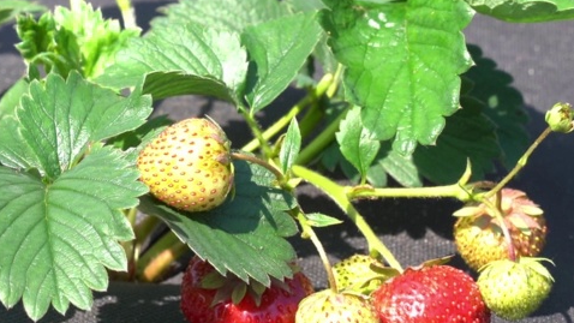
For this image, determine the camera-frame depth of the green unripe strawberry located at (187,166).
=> Maybe 0.503 m.
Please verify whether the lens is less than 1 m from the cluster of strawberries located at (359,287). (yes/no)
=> yes
